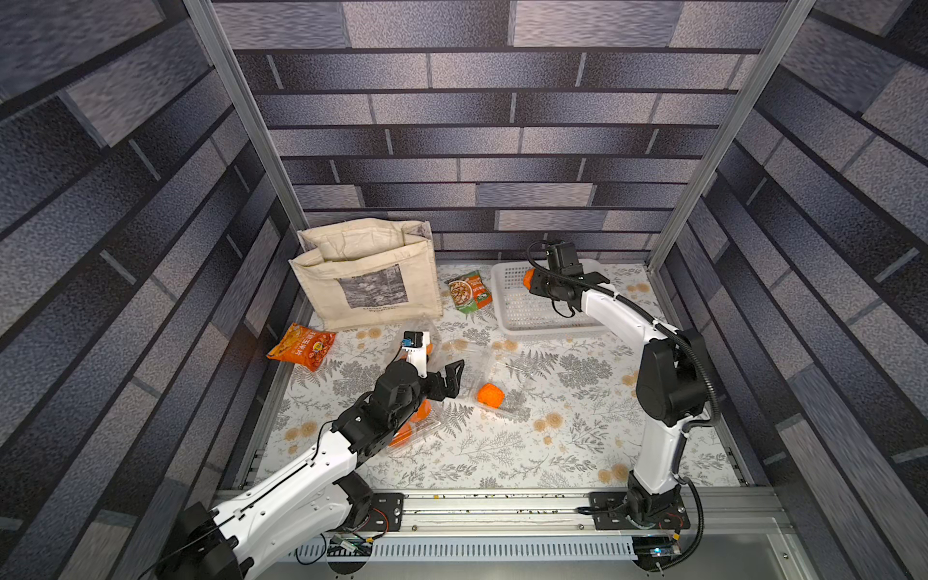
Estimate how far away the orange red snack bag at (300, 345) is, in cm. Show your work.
Real span ~ 10.6 cm
Opposite edges: (295, 363), (306, 327)
Span in pixels = sqrt((306 - 295)**2 + (363 - 327)**2) = 38 px
Focal length ~ 350 px
Depth = focal length * real span / span in pixels = 350 * 10.6 / 38 = 97.6 cm
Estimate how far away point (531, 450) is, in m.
0.84
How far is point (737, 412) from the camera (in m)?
0.89
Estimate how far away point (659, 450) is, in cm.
58.6
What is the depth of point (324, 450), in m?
0.53
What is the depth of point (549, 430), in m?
0.87
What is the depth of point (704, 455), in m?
0.83
